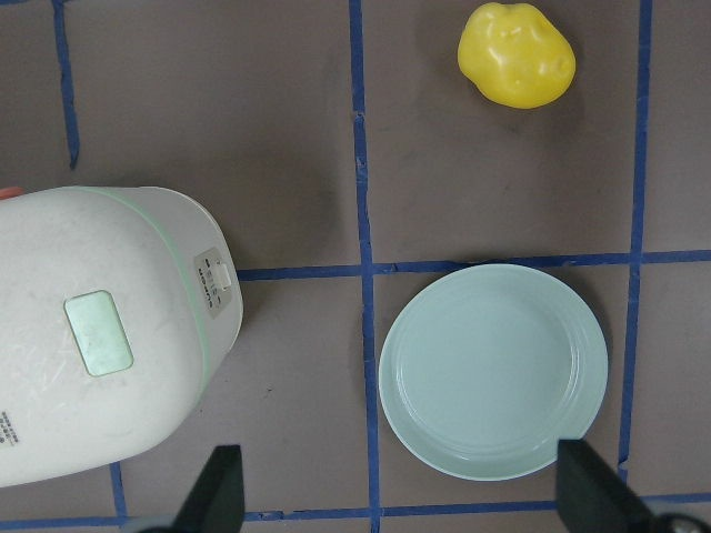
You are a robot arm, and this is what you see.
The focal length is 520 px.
To fit around the small mint-green button, the fingers should spread 25 millimetres.
The physical length of the small mint-green button comes to roughly 44 millimetres.
Measured from the camera, the small mint-green button is 274 millimetres away.
